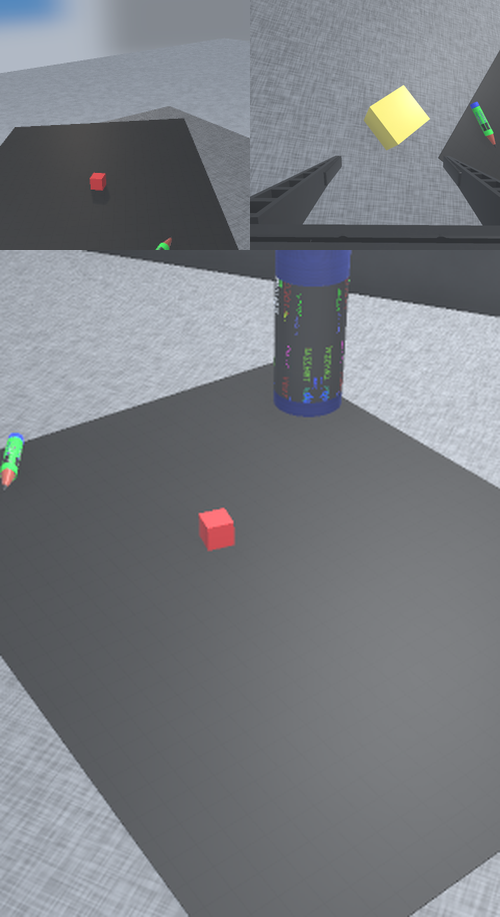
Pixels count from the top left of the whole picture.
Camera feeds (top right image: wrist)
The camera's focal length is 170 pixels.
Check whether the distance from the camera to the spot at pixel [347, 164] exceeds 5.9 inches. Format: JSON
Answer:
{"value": true}
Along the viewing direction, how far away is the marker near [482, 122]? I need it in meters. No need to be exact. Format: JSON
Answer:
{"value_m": 0.29}
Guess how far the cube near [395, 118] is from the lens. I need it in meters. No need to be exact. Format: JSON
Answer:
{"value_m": 0.21}
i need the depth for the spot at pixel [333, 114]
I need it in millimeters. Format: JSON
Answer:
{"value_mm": 255}
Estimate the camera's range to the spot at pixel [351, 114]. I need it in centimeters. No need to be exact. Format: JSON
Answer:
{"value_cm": 26}
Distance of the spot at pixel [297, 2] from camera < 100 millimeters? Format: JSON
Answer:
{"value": false}
